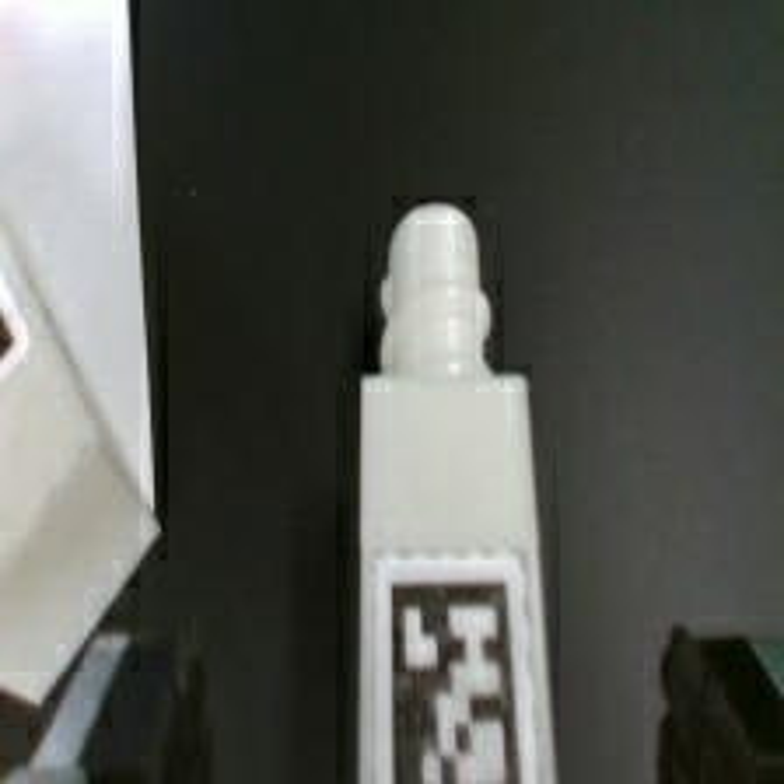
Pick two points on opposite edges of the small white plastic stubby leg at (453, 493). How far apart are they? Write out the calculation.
Real size ≈ 2.9 cm
Edge pixels: (362, 493), (533, 493)
Size in pixels = 533 − 362 = 171 px
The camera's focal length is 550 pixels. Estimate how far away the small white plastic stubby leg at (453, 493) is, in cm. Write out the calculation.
Distance from the camera = focal length × real size ÷ size in pixels = 550 × 2.9 ÷ 171 = 9.3 cm
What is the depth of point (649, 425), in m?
0.13
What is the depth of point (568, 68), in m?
0.16
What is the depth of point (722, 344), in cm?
13.7
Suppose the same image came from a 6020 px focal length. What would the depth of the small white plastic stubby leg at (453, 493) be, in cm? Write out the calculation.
Distance from the camera = focal length × real size ÷ size in pixels = 6020 × 2.9 ÷ 171 = 102.1 cm
